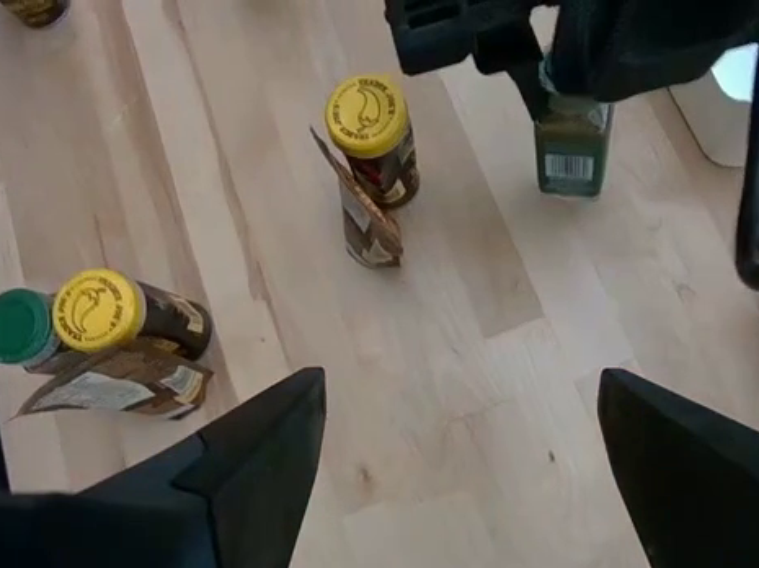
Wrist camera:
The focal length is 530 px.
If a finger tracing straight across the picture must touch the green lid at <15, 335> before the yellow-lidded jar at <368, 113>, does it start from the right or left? left
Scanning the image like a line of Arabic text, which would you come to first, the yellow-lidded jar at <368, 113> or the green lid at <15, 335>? the yellow-lidded jar
